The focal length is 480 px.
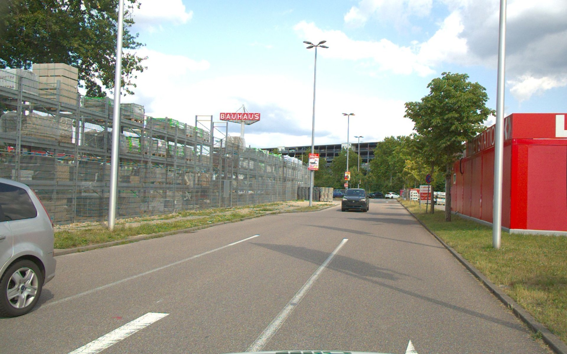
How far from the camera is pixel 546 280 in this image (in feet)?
25.8

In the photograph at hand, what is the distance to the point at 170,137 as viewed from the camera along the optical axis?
73.5 ft

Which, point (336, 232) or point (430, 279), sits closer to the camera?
point (430, 279)

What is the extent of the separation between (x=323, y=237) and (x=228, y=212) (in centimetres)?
1224

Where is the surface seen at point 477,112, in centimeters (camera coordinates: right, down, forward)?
(810, -252, 2044)

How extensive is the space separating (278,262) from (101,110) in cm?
1202

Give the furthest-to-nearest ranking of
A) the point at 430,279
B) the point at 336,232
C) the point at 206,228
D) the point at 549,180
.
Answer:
the point at 206,228, the point at 336,232, the point at 549,180, the point at 430,279

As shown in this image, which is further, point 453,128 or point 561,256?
point 453,128

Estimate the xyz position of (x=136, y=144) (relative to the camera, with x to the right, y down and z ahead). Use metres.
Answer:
(-6.61, -1.22, 20.82)

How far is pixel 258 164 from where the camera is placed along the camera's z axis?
38.2 m

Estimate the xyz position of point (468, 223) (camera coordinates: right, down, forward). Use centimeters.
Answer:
(704, 183, 1862)

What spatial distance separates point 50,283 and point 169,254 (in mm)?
5013

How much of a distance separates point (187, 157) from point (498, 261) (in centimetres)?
1921

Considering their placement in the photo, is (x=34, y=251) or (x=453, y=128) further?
(x=453, y=128)

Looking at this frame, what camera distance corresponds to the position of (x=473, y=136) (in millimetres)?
20473

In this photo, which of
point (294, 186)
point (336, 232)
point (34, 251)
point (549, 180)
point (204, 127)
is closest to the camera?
point (34, 251)

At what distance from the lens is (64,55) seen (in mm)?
21897

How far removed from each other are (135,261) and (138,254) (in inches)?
44.6

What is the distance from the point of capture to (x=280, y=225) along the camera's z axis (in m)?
19.6

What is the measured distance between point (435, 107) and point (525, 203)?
7495 millimetres

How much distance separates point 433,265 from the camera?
10.1 metres

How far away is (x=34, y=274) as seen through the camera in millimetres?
5615

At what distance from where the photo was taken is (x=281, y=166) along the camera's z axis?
46613 mm
